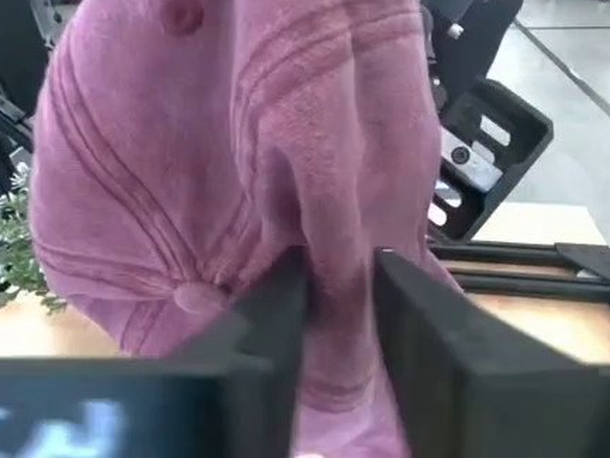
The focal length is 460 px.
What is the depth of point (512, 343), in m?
0.064
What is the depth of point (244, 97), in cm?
10.0
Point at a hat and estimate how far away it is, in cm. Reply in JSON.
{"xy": [240, 135], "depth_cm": 10.5}
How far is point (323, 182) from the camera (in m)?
0.096
